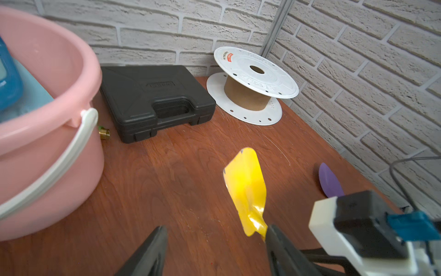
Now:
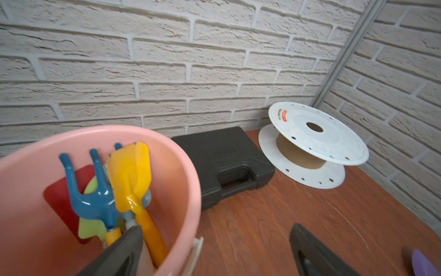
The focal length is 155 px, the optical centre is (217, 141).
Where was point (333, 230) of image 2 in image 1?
[265, 154]
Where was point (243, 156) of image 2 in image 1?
[183, 89]
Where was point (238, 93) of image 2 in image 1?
[180, 28]
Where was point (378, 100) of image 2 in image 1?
[311, 47]
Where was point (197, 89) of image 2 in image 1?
[127, 13]
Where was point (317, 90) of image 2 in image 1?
[264, 40]
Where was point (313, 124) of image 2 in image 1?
[256, 67]
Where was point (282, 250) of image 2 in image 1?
[218, 169]
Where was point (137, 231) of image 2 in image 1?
on the gripper
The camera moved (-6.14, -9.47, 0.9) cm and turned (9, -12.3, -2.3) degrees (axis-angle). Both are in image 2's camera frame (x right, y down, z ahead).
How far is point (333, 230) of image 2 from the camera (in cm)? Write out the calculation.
Same point in image 1: (265, 154)
Lens distortion: small, but non-square pixels can throw off triangulation
Estimated depth: about 36.7 cm
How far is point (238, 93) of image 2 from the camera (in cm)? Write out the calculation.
Same point in image 1: (180, 28)
Lens distortion: small, but non-square pixels can throw off triangulation
Estimated depth: about 52.0 cm
